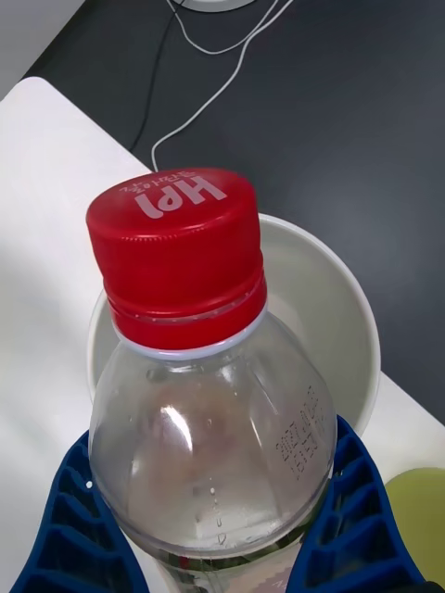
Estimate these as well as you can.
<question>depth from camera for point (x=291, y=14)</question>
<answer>133.9 cm</answer>
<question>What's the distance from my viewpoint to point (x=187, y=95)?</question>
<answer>137.8 cm</answer>
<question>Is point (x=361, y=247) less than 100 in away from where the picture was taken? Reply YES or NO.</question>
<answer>YES</answer>
